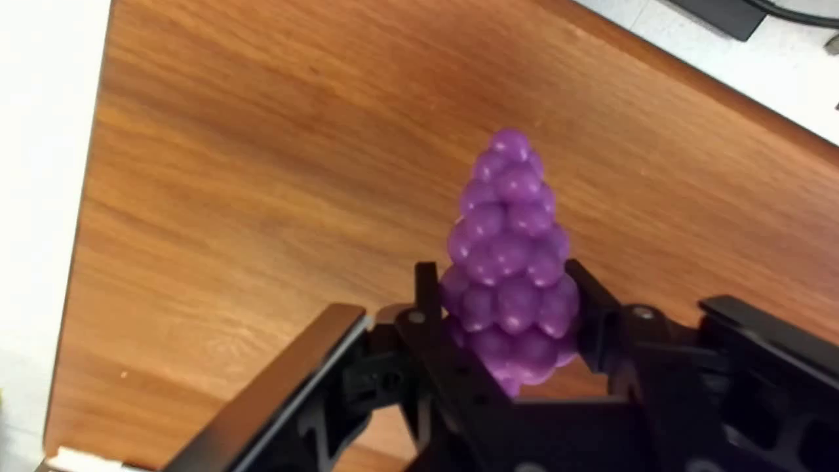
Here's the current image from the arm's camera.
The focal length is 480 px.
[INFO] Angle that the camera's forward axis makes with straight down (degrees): 28°
